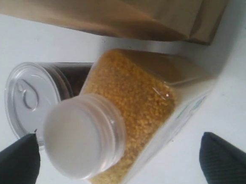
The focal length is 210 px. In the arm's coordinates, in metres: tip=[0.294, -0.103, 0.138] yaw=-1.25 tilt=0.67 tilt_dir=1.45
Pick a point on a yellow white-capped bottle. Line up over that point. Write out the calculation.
Yellow white-capped bottle: at (130, 106)
Where the gripper would land: (119, 148)
Offset right in the picture ≈ 0.009 m
Offset up in the picture ≈ 0.025 m
Picture right, in the arm's axes = (cos(yaw), sin(yaw)) = (cos(-1.25), sin(-1.25)) = (0.315, -0.949)
Picture up, in the arm's axes = (-sin(yaw), cos(yaw)) = (0.949, 0.315)
Move = offset right × picture right + offset up × picture up = 0.009 × (0.315, -0.949) + 0.025 × (0.949, 0.315) = (0.027, -0.001) m
Goal = tip + move = (0.294, -0.103) + (0.027, -0.001) = (0.321, -0.104) m
Length of the move = √(0.027² + (-0.001)²) = 0.027 m
Lined up before moving (within 0.02 m)? 0.027 ≥ 0.02, so no
